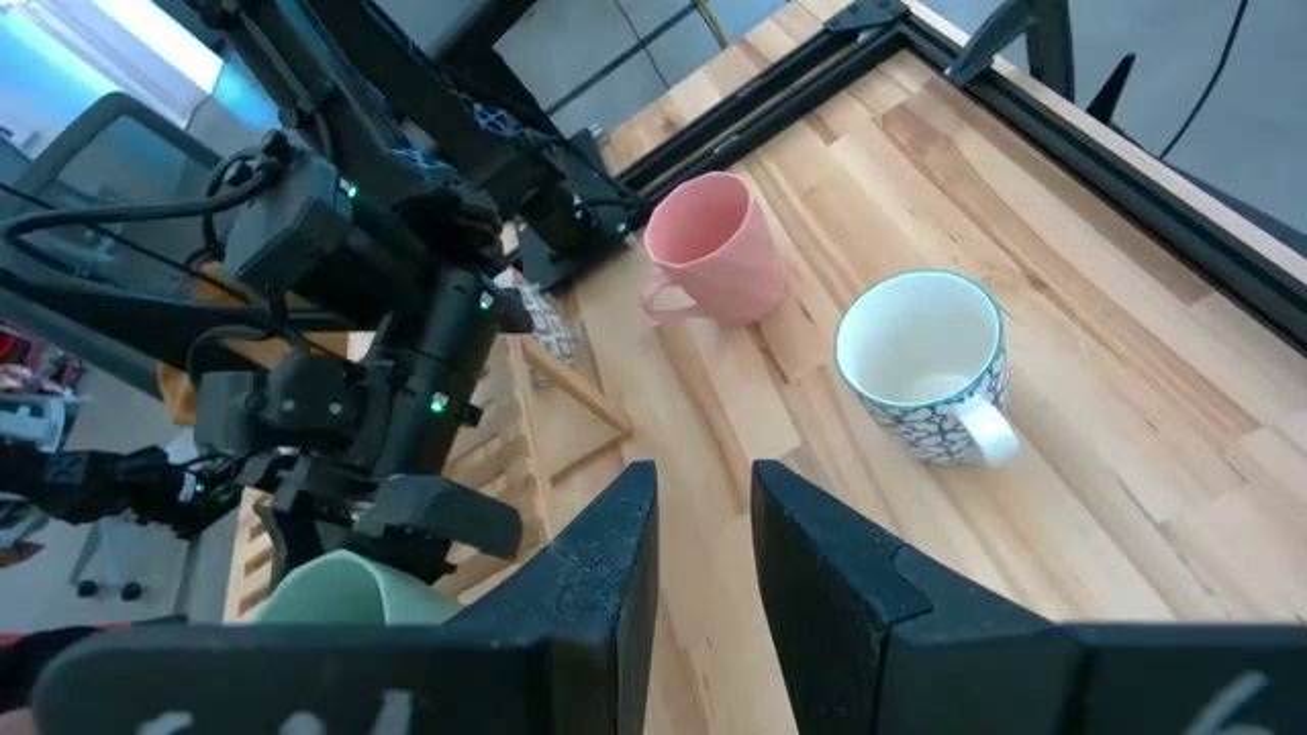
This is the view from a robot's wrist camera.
How wide is the pink mug at (732, 252) from the gripper's point of view? Round it.
=> ~10 cm
What's the depth of the pink mug at (732, 252) in this frame? Round it.
=> ~47 cm
How far away from the viewer does the blue-patterned mug at (920, 337) sit? Round it.
=> ~39 cm
